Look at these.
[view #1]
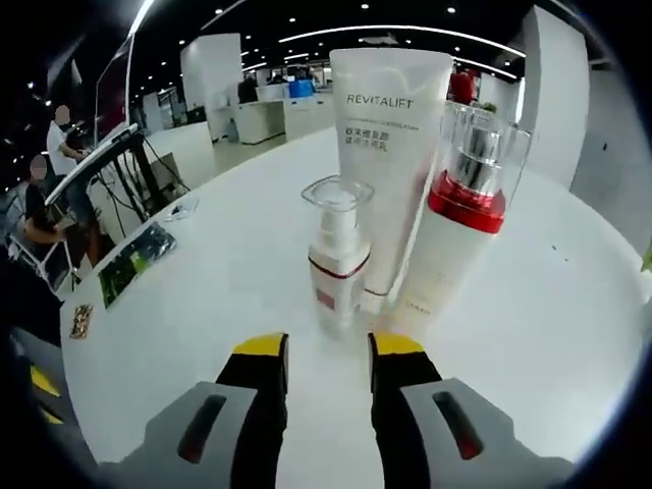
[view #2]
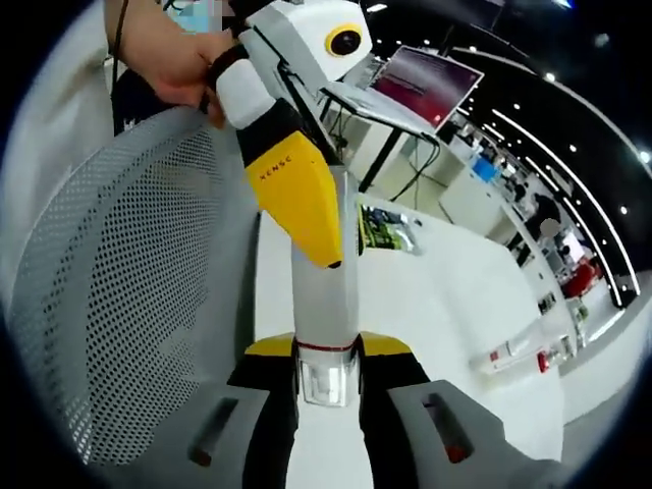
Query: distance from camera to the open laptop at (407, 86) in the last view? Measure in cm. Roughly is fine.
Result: 49 cm
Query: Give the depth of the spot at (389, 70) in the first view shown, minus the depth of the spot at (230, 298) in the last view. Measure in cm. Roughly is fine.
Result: -14 cm
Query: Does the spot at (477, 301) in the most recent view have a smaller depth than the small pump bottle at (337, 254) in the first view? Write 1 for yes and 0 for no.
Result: 0
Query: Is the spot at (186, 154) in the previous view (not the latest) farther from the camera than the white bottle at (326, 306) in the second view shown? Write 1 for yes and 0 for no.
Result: 1
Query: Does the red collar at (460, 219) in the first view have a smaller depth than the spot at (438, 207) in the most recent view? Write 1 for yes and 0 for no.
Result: 1
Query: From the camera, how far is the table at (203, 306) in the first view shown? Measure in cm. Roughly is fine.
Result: 18 cm
